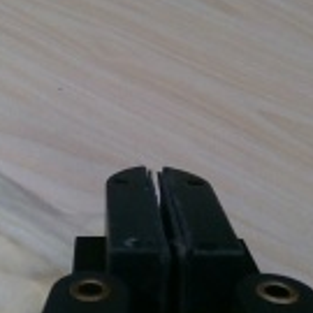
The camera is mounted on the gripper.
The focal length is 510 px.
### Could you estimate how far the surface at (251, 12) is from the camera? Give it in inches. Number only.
10.6

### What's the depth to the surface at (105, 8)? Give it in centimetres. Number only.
25.8

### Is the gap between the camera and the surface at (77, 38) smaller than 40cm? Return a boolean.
true

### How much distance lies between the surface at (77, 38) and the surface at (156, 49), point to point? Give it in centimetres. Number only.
3.8

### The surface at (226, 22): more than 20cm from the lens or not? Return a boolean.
true

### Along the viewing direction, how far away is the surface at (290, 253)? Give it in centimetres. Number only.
18.9

